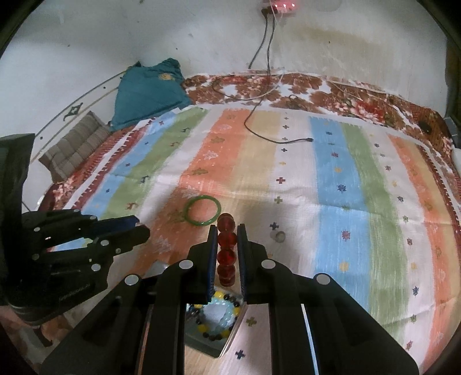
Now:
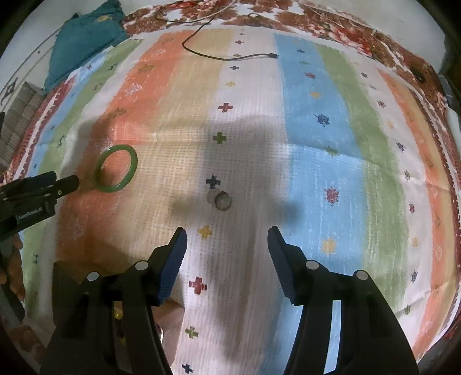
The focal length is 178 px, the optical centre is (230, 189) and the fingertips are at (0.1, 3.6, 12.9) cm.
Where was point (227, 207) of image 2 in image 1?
[282, 241]
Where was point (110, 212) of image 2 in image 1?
[198, 238]
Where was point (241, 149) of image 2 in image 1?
[291, 207]
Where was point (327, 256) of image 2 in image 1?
[343, 272]
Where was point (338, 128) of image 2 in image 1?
[352, 193]
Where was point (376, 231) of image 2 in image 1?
[378, 260]
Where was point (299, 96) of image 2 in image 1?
[327, 172]
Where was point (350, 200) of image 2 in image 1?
[358, 238]
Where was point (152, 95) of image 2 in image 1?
[226, 163]
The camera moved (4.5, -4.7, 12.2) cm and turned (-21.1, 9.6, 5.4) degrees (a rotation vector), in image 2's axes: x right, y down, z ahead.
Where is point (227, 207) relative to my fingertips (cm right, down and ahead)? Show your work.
In image 1: (282, 241)
Lens distortion: too large to triangulate
Estimated depth ≈ 18.7 cm
Right of the camera = (x - centre x) * depth / focal length = (227 - 230) * 18.7 / 178 = -0.3 cm
Down from the camera = (y - centre y) * depth / focal length = (207 - 189) * 18.7 / 178 = 1.9 cm
From the fingertips = (right, down, depth) - fingertips = (-0.3, 1.9, 18.7) - (0.1, 3.6, 12.9) = (-0.4, -1.7, 5.8) cm
If I closed now, would that point be between the fingertips? no
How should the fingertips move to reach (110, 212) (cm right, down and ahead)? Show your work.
In image 1: (198, 238)
Lens distortion: too large to triangulate
Estimated depth ≈ 18.8 cm
Right of the camera ≈ -15.3 cm
Down from the camera ≈ 2.9 cm
From the fingertips = (right, down, depth) - fingertips = (-15.3, 2.9, 18.8) - (0.1, 3.6, 12.9) = (-15.4, -0.7, 5.9) cm
If I closed now, would that point be between the fingertips? no
